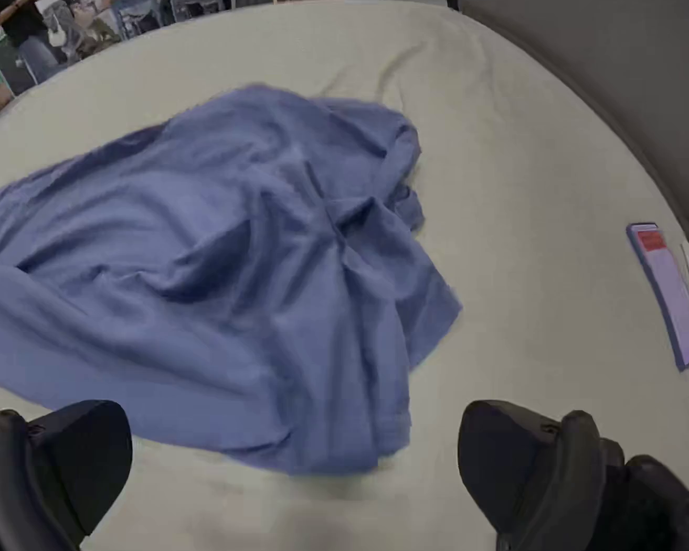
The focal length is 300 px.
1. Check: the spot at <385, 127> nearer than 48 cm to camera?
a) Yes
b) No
a) Yes
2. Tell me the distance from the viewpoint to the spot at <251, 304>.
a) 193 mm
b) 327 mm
a) 193 mm
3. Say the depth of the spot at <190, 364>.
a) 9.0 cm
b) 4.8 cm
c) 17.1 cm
c) 17.1 cm
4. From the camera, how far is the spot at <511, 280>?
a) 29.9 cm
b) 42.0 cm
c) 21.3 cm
c) 21.3 cm
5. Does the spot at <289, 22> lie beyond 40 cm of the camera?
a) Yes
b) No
a) Yes
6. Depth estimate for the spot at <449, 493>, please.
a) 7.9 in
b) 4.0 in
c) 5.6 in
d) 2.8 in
c) 5.6 in
